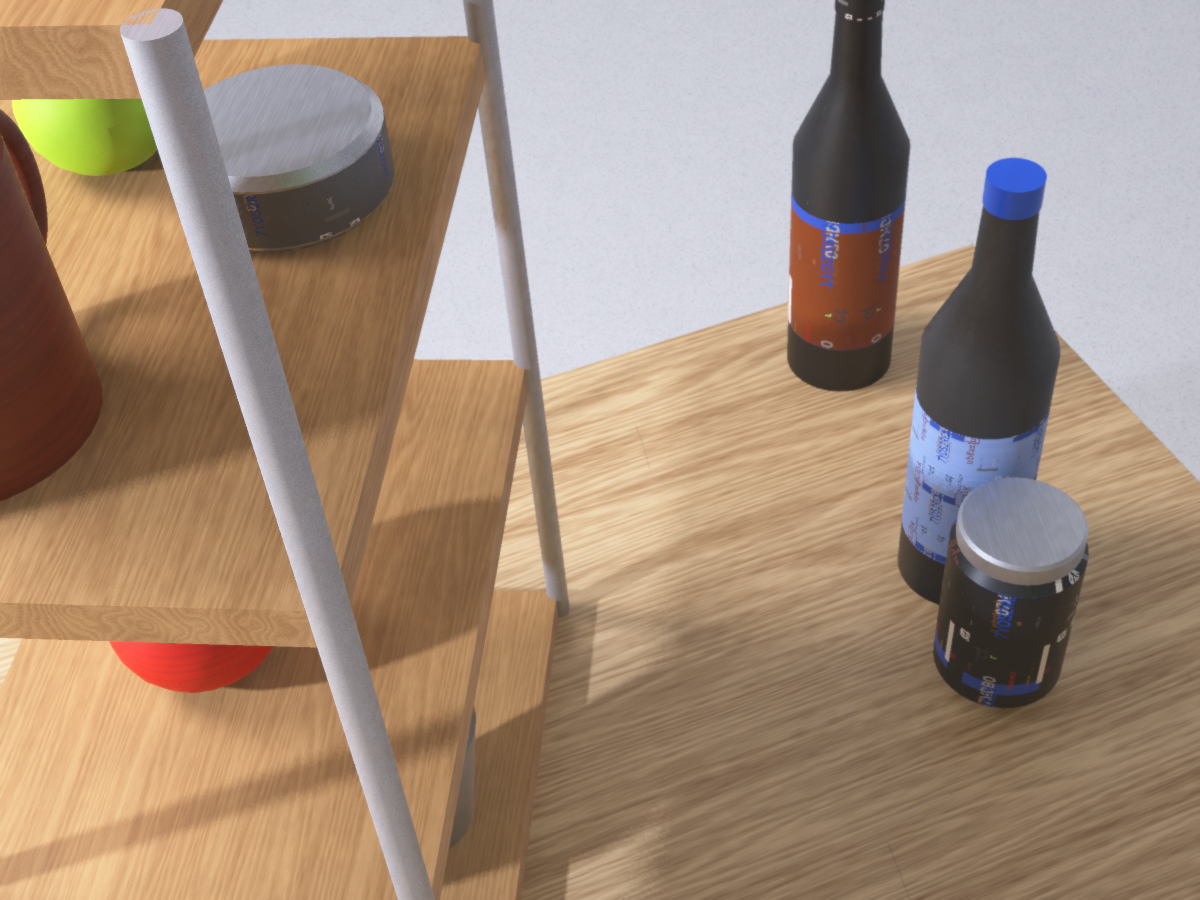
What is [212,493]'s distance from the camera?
0.501 meters

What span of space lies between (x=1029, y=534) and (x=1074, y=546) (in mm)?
24

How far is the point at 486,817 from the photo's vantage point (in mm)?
860

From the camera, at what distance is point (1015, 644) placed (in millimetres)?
859

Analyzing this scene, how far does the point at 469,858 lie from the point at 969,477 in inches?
13.91

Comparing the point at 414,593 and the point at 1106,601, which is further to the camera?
the point at 1106,601

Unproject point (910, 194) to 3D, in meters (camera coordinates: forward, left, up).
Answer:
(2.409, -0.486, 0.400)

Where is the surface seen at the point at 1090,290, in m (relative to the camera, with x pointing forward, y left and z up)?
(2.220, -0.708, 0.230)

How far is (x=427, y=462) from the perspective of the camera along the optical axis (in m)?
0.782

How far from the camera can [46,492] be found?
1.661ft

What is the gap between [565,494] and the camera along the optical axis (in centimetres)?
105.5

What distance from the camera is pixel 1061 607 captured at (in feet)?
2.770

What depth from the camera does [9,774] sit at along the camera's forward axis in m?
0.665

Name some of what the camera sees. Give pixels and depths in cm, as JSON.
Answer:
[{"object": "jar", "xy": [1010, 591], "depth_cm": 83.2}, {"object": "bottle", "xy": [980, 376], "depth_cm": 83.0}]

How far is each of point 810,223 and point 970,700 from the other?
327mm

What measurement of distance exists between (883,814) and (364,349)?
468 millimetres

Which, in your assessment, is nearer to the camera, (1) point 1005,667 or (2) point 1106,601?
(1) point 1005,667

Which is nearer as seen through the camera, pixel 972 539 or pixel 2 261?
pixel 2 261
